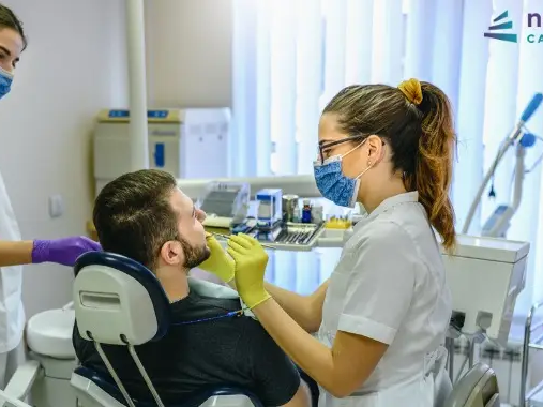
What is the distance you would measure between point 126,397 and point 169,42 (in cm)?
236

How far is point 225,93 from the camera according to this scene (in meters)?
3.30

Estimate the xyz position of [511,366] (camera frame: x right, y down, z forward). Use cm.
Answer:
(99, 67, 289)

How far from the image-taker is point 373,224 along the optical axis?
129 cm

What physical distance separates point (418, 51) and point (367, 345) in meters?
1.88

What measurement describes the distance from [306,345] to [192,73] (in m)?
2.31

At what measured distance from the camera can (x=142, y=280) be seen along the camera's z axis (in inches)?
46.0

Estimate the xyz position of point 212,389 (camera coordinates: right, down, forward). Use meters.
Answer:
(-0.11, 0.35, 1.32)

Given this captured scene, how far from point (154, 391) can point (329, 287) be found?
0.39 meters

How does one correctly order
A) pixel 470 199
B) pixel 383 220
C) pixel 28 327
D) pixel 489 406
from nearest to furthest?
pixel 383 220 < pixel 489 406 < pixel 28 327 < pixel 470 199

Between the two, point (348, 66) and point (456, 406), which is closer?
point (456, 406)

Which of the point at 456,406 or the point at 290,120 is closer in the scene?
the point at 456,406

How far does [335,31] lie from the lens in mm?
2971

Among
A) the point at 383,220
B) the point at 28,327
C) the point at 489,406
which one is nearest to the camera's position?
the point at 383,220

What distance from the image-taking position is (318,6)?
3.00 m

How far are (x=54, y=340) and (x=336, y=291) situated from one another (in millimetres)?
800

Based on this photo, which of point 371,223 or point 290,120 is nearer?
point 371,223

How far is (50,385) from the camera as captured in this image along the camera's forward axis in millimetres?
1800

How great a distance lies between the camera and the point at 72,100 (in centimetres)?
307

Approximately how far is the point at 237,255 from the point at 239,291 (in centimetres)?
7

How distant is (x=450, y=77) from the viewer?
2816 millimetres

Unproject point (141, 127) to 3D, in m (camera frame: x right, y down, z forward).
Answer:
(-0.47, -0.27, 2.54)

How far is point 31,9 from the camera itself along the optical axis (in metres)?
2.79
